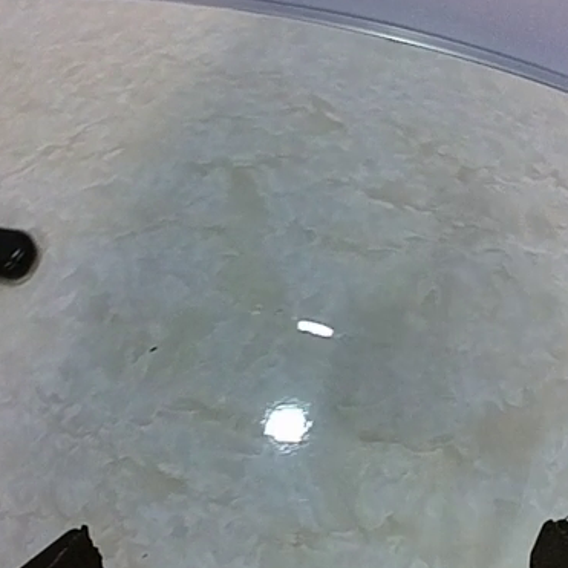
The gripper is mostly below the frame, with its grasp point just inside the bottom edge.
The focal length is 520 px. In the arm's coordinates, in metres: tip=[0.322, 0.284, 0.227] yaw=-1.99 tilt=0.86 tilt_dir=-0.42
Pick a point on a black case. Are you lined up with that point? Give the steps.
Black case: pixel (0, 251)
Where the gripper would land if lowered vertically: (315, 534)
Gap right in the picture ≈ -0.232 m
Gap up in the picture ≈ 0.184 m
Picture right, in the arm's axes = (cos(yaw), sin(yaw)) = (cos(-1.99), sin(-1.99)) = (-0.407, -0.913)
Picture up, in the arm's axes = (-sin(yaw), cos(yaw)) = (0.913, -0.407)
Move = gap right × picture right + gap up × picture up = -0.232 × (-0.407, -0.913) + 0.184 × (0.913, -0.407) = (0.262, 0.137) m
Goal = tip + move = (0.322, 0.284) + (0.262, 0.137) = (0.584, 0.421) m
Distance to move = √(0.262² + 0.137²) = 0.296 m
Lined up (within 0.02 m)? 0.296 ≥ 0.02, so no
